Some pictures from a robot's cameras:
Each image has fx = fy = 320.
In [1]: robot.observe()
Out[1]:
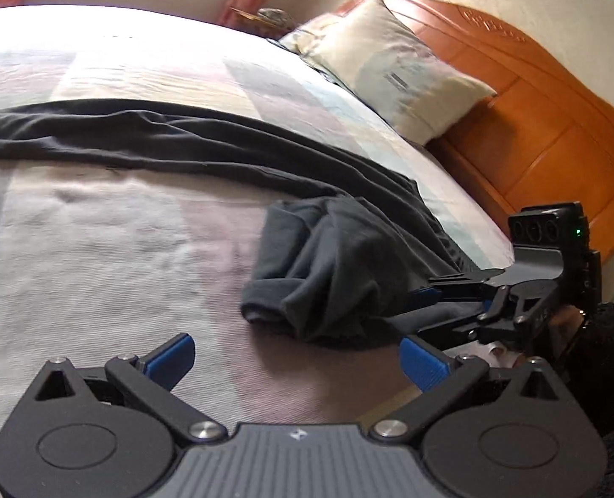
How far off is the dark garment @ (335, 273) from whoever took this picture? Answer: I'd say 8.5 in.
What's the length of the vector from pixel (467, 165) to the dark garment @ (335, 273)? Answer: Best guess: 36.5 in.
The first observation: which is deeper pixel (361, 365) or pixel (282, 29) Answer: My answer is pixel (282, 29).
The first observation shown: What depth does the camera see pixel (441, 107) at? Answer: Approximately 34.2 in.
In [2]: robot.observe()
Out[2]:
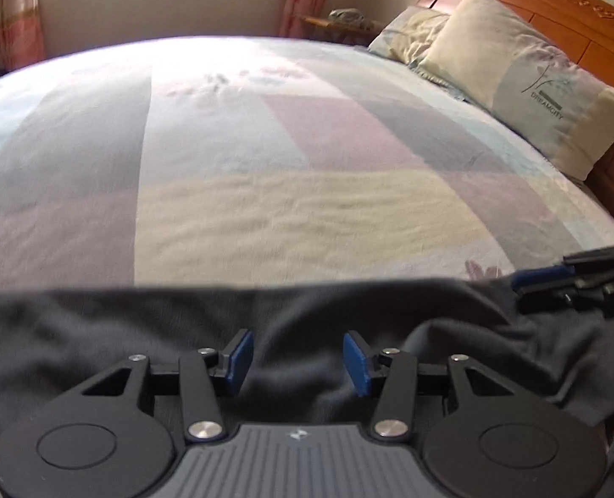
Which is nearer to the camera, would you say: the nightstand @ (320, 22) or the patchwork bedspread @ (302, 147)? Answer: It's the patchwork bedspread.
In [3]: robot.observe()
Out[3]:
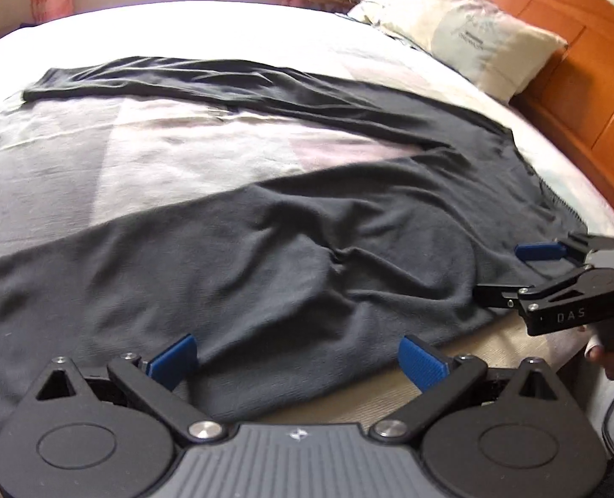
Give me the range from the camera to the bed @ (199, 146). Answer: About 10.1 in.
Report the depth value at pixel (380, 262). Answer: That's 8.2 in.
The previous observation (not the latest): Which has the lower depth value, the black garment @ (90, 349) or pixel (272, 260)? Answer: the black garment @ (90, 349)
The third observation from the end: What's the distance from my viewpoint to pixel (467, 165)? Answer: Estimated at 36.5 in.
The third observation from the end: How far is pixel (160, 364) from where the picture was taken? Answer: 4.0 in from the camera.
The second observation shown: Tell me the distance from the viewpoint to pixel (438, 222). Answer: Pixel (438, 222) sits about 11.9 in away.
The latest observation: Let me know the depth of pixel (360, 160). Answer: About 11.9 in from the camera.
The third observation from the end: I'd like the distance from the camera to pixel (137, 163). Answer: Looks like 10.9 in.
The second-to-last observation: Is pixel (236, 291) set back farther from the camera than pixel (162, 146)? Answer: no
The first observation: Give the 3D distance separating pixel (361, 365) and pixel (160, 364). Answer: The distance is about 7.4 in.
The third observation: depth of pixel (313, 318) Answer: Estimated at 6.7 in.
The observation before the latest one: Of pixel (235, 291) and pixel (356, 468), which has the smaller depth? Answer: pixel (356, 468)
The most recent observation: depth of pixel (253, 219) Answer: It's roughly 8.3 in from the lens.
